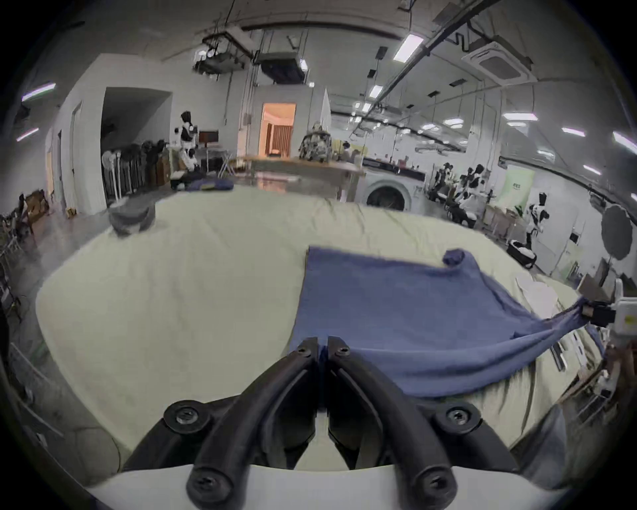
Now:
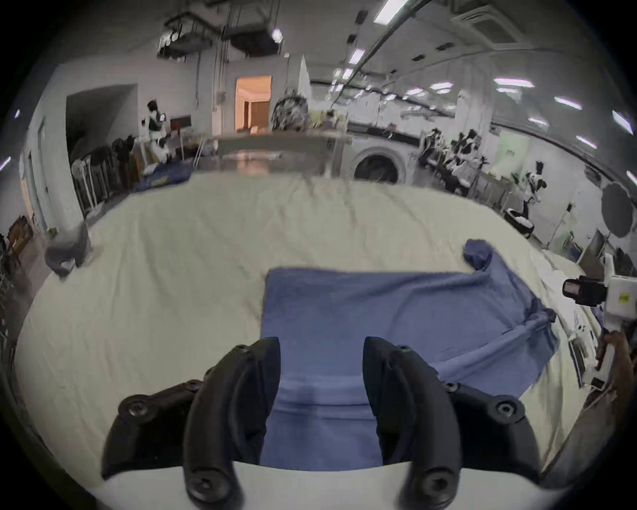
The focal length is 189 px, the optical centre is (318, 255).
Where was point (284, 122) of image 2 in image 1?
[310, 152]
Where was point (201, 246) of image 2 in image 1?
[255, 233]
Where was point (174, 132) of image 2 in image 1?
[202, 144]
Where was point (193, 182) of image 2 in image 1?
[235, 191]
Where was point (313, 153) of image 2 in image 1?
[331, 181]
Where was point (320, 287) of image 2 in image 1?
[337, 262]
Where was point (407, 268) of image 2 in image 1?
[396, 262]
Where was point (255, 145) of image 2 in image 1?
[281, 169]
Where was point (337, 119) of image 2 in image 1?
[354, 150]
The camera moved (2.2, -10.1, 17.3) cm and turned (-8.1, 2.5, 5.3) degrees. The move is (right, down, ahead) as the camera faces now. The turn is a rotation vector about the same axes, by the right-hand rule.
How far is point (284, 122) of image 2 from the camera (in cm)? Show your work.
Match in image 1: (310, 152)
Lens distortion: too large to triangulate
Estimated depth ≈ 101.2 cm
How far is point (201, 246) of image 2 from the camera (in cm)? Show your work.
Match in image 1: (255, 233)
Lens distortion: too large to triangulate
Estimated depth ≈ 33.5 cm
